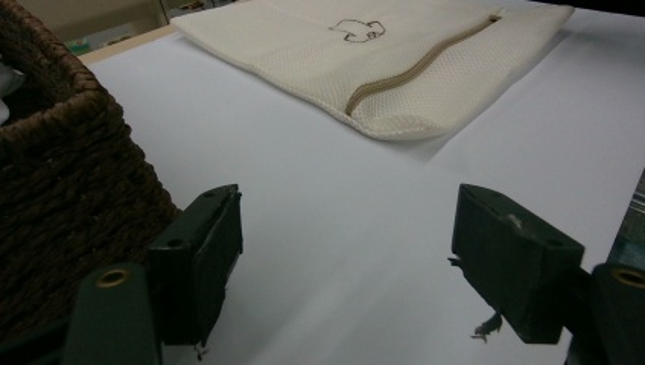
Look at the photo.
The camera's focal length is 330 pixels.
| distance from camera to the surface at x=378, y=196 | 21.7 cm |
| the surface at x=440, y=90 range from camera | 30.6 cm |
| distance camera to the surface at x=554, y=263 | 6.5 cm |
